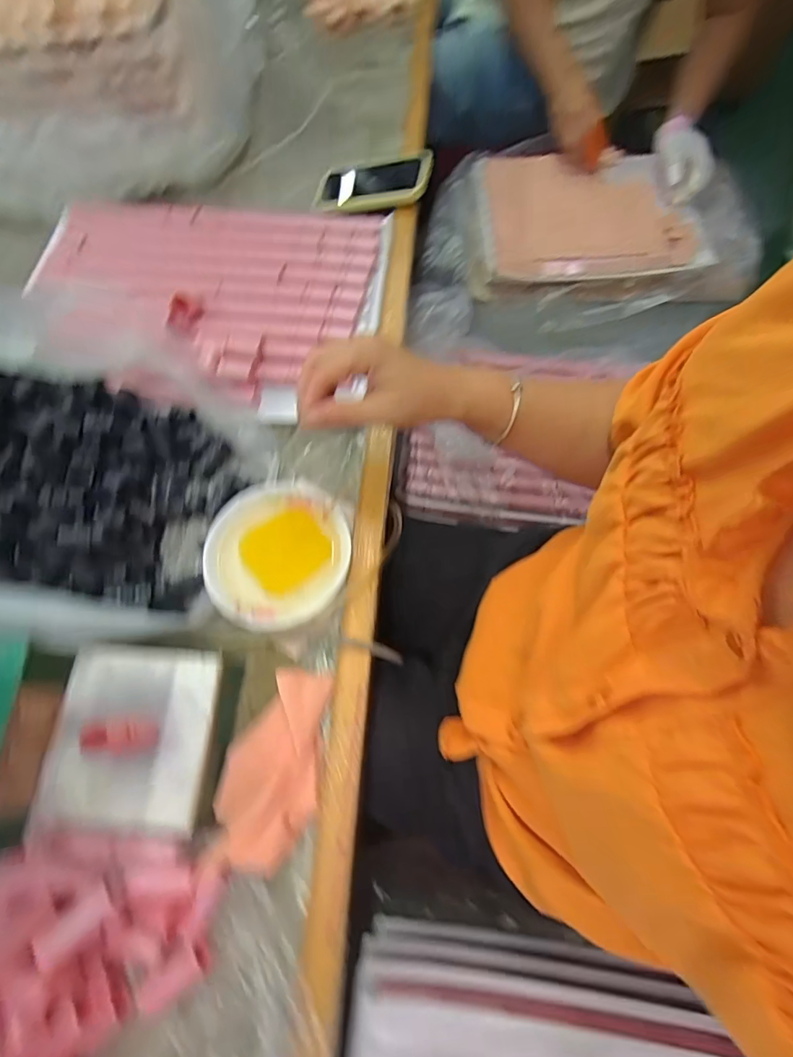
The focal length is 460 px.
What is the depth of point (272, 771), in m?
0.36
